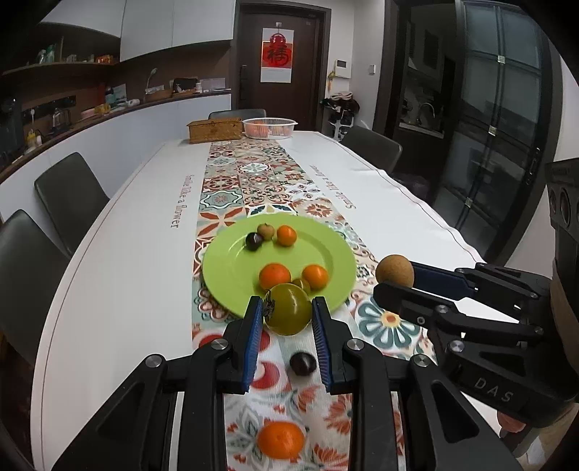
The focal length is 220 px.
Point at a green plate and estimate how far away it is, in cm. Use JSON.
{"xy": [232, 269], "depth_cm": 30.8}
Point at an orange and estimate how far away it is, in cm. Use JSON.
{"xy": [274, 274], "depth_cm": 26.9}
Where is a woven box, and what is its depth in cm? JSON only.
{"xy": [228, 128], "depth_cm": 90.1}
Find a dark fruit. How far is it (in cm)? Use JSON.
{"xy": [302, 362], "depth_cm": 19.8}
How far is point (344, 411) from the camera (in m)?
0.173
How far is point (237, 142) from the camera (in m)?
0.892
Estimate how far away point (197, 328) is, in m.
0.240
